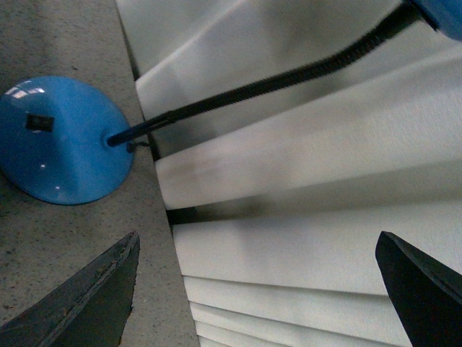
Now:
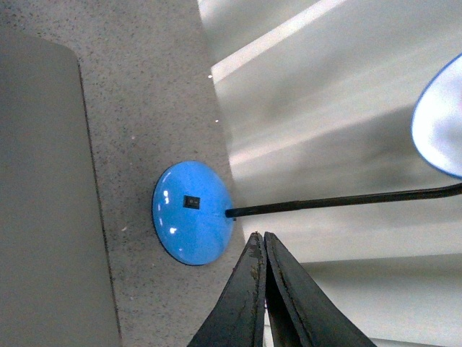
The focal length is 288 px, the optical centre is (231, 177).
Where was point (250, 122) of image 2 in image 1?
[161, 35]
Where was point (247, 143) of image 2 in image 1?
[155, 60]
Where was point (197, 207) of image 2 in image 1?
[49, 128]
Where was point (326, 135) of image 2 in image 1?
[219, 23]
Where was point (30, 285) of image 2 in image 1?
out of view
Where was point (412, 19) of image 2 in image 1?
out of view
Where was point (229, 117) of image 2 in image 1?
[138, 30]
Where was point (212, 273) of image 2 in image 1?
[99, 215]
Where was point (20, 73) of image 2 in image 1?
out of view
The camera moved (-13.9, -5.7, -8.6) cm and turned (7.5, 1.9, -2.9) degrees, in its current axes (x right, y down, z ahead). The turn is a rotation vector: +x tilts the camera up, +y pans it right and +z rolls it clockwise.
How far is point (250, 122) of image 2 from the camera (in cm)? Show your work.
Match in image 1: (161, 35)
Lens distortion: small
Without the rotation = (161, 35) rotated by (-7.5, -1.9, 2.9) degrees = (161, 75)
Disparity in x = 161 - 250 = -89 px
Pixels from centre = 161 - 231 = -70 px
Depth = (focal length × move right - pixels from centre × move ahead) / disparity = (288 × (-13.9) - (-70) × (-8.6)) / (-89) = (-4003.2 - 602) / (-89) = -4605.2 / (-89) = 51.7 cm
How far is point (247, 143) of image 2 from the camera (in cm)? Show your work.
Match in image 1: (155, 60)
Lens distortion: small
Without the rotation = (155, 60) rotated by (-7.5, -1.9, 2.9) degrees = (153, 97)
Disparity in x = 153 - 247 = -94 px
Pixels from centre = 153 - 231 = -78 px
Depth = (focal length × move right - pixels from centre × move ahead) / disparity = (288 × (-13.9) - (-78) × (-8.6)) / (-94) = (-4003.2 - 670.8) / (-94) = -4674 / (-94) = 49.7 cm
